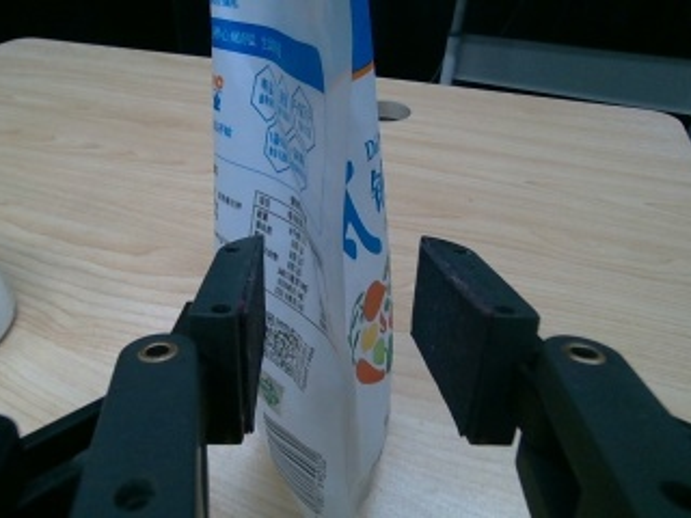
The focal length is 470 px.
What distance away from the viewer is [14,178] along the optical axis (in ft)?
1.10

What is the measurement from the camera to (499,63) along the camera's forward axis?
1.51 m

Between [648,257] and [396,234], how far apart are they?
14.5cm

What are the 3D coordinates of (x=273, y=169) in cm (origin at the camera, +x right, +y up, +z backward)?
(-1.9, 2.3, -12.2)

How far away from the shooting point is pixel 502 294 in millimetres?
82

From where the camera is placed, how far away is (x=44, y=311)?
234 millimetres

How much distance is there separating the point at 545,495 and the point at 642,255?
0.27 meters

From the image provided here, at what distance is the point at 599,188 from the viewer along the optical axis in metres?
0.34

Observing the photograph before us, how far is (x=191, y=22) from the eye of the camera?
136.3 centimetres

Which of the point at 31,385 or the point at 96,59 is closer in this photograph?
the point at 31,385

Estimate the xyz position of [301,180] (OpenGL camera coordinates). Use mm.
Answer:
(-10, 18, -108)

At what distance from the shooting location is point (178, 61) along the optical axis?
541 mm

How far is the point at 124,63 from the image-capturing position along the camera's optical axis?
0.54 metres

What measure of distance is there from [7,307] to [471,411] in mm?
238

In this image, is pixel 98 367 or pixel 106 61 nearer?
pixel 98 367

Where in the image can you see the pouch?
(309, 216)

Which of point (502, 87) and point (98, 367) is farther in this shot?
point (502, 87)

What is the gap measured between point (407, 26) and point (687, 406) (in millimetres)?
1594
